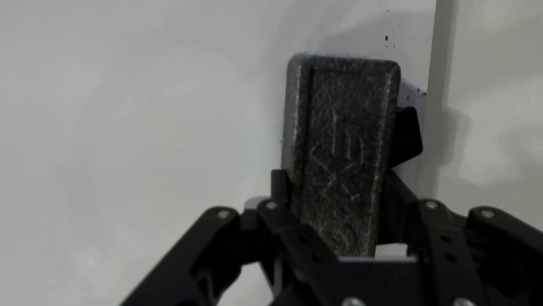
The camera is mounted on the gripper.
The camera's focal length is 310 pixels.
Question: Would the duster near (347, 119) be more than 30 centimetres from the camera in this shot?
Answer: no

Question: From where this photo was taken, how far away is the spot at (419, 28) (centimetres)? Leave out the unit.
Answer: 21

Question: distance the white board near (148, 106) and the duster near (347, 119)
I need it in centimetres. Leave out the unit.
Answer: 10

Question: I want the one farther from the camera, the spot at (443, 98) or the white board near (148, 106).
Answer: spot at (443, 98)

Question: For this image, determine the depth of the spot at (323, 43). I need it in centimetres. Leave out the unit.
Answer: 19

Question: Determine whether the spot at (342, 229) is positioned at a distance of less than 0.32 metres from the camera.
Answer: yes

